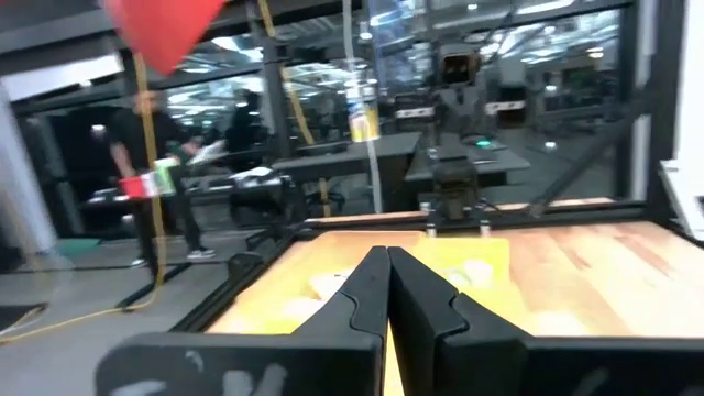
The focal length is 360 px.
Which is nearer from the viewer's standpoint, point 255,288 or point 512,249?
point 255,288

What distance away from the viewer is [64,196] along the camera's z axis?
4.02 metres

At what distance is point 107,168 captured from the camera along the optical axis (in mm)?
3887

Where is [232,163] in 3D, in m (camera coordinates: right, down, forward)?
(-1.252, -0.392, 3.630)

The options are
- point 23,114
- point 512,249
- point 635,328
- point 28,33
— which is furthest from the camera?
point 23,114

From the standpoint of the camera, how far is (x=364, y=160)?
109.7cm

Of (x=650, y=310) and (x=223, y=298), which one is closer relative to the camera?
(x=650, y=310)

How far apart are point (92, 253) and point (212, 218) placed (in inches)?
62.17

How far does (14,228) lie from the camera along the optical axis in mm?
3784

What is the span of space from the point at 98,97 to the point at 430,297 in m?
4.70

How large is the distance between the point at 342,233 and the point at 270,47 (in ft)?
2.65

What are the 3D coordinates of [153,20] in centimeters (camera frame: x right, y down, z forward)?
(-10.2, -9.2, 17.8)

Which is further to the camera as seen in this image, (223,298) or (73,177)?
(73,177)

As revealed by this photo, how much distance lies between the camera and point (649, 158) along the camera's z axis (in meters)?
0.63

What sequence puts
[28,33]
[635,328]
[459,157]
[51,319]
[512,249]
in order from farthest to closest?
[28,33], [51,319], [459,157], [512,249], [635,328]

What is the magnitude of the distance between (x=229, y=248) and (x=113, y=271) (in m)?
1.12

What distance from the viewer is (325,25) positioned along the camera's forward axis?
3494 mm

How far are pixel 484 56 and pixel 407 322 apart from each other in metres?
0.51

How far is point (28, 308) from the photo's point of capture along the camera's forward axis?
2823mm

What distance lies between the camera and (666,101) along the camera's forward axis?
1.958 feet

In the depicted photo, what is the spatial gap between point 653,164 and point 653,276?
0.27 meters

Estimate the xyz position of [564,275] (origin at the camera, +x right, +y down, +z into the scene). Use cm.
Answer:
(29.9, 10.5, 50.4)

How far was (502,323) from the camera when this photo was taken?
6.1 cm
